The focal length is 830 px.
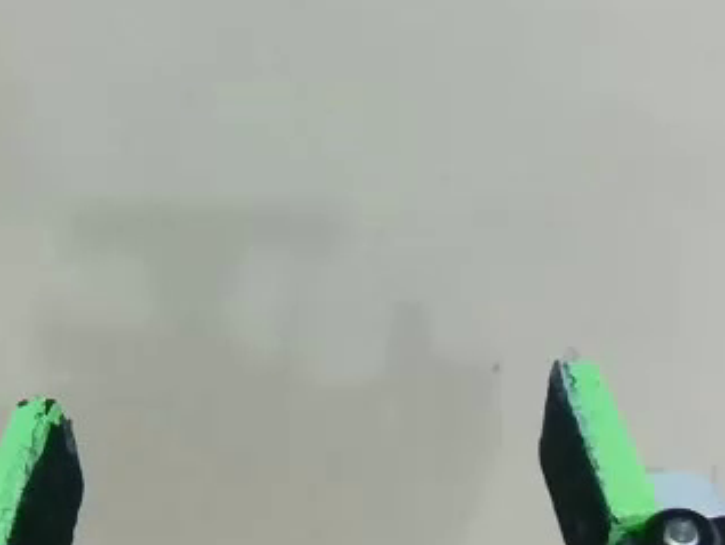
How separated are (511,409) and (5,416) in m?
0.163

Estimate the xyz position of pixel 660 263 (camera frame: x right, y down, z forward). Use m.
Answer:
(0.110, -0.002, 0.293)

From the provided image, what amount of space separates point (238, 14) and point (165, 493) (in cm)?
15.2

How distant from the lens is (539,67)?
280mm

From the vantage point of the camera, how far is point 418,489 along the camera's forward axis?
0.267 meters

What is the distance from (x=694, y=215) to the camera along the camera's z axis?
29.7 centimetres

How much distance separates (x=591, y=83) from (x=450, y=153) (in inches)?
2.48

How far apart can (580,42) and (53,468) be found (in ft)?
0.777

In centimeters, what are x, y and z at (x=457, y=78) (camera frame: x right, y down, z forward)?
(3.3, -6.4, 27.1)

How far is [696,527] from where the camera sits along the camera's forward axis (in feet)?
0.316

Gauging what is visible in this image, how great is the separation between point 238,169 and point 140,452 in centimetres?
9.2

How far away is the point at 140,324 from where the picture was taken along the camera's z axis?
0.243m

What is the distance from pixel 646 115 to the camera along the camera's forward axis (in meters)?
0.292

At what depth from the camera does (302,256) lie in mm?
256

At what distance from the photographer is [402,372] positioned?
265mm

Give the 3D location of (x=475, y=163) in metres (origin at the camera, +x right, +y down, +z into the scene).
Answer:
(0.038, -0.036, 0.272)

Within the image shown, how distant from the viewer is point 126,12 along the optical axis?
0.242 meters
